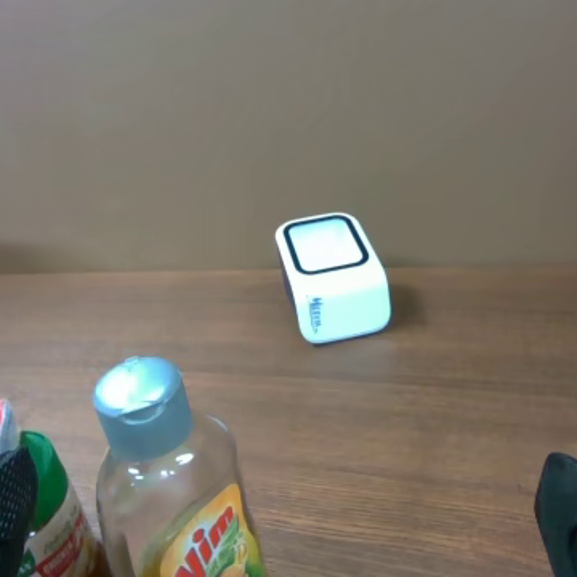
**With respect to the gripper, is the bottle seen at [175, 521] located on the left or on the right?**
Left.

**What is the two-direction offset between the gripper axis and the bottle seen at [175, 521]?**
Left: 1.6 in; down: 3.3 in.

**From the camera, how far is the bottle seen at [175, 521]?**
7.3 in.

